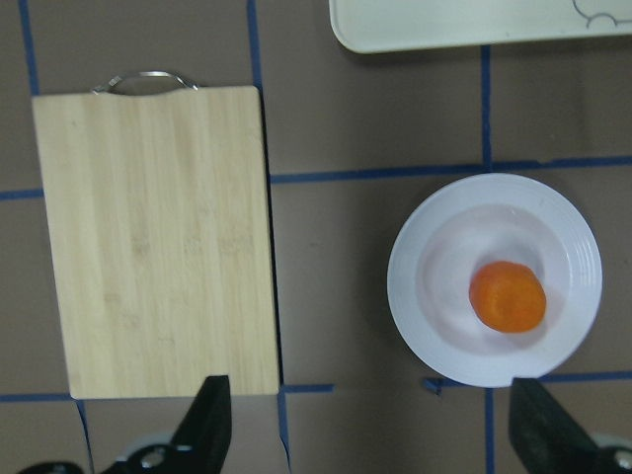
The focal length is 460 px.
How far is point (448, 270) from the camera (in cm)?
50.2
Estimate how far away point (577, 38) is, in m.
0.471
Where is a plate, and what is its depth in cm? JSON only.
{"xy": [481, 219], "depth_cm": 48.6}
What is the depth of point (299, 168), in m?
0.499
